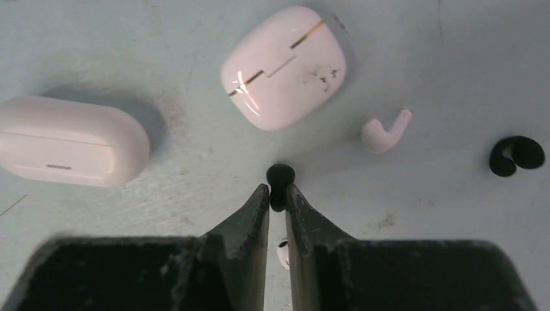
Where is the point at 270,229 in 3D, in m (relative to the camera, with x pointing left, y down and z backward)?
(0.005, 0.045, -0.173)

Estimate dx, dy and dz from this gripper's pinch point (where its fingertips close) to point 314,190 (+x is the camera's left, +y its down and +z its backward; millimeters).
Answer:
(-23, 3, -17)

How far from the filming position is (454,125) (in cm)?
16.1

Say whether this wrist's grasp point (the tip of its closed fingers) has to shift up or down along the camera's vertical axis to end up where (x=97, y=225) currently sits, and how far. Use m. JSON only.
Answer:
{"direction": "down", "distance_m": 0.022}

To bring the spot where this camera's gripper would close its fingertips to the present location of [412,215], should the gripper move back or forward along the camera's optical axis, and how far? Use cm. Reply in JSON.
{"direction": "forward", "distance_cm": 3.1}

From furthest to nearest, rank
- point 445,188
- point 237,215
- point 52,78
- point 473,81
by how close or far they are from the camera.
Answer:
point 445,188, point 473,81, point 52,78, point 237,215

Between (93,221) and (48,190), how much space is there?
0.028 m

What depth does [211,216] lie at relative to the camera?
0.166 m

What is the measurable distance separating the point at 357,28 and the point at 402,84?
3.9 cm

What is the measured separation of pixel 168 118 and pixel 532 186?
0.755 feet

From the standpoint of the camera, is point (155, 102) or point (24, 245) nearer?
point (155, 102)

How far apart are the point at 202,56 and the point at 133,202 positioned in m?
0.091

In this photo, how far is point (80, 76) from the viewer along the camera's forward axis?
0.436 feet

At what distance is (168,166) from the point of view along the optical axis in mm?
153

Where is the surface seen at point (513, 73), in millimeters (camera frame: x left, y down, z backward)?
(-131, -46, -153)

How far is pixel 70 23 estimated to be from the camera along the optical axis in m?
0.125

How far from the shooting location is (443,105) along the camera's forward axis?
0.511ft

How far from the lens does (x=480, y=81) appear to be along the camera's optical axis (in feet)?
0.502

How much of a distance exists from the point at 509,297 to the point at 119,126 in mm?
139

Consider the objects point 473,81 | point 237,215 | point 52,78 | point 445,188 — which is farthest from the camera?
point 445,188

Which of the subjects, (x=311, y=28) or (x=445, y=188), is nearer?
(x=311, y=28)

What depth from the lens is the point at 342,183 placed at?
0.548ft

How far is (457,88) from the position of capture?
153 mm

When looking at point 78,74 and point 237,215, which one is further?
point 78,74

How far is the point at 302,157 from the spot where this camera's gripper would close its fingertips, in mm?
25

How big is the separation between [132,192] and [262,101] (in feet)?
0.306

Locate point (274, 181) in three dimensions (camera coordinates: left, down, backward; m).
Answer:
(0.001, 0.014, -0.153)
